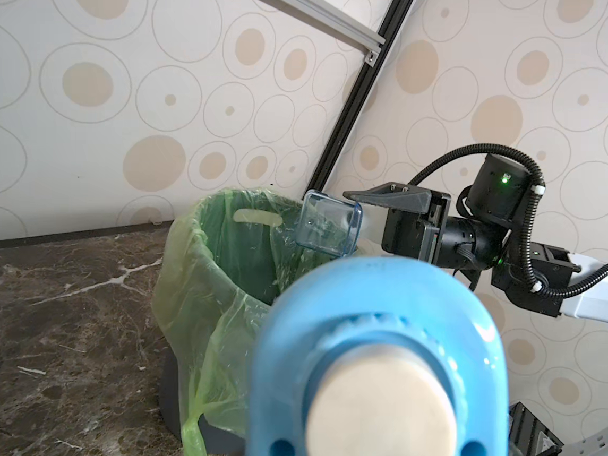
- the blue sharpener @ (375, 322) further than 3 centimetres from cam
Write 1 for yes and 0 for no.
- 1
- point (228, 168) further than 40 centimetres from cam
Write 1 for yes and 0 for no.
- 1
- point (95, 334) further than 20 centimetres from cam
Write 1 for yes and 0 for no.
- 1
